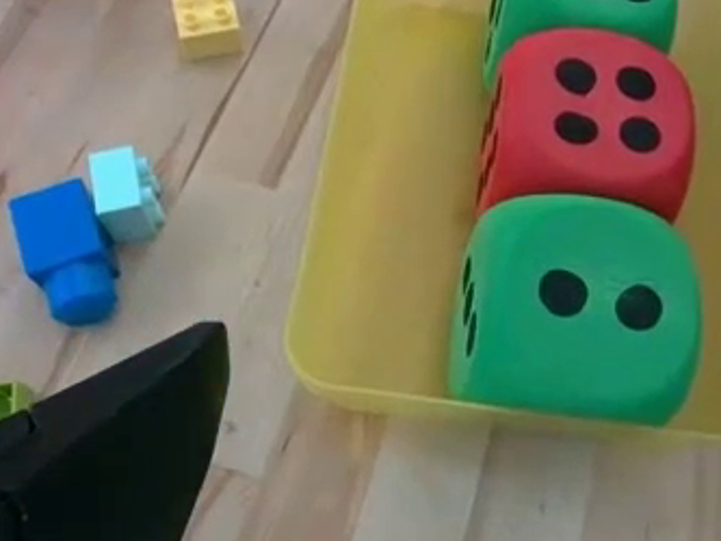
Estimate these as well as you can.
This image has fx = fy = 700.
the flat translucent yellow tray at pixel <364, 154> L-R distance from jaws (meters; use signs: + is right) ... -0.04
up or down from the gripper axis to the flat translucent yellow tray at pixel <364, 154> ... down
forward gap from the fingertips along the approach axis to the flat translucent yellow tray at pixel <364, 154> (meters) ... 0.26
